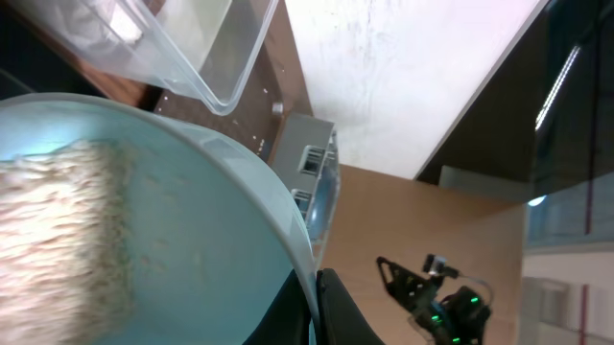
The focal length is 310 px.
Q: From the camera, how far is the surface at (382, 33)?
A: Close to 51.6 cm.
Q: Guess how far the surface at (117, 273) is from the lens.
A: It's about 13.5 cm away.
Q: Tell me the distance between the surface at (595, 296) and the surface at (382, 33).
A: About 320.4 cm.
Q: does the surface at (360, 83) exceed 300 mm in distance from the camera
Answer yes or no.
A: Yes.
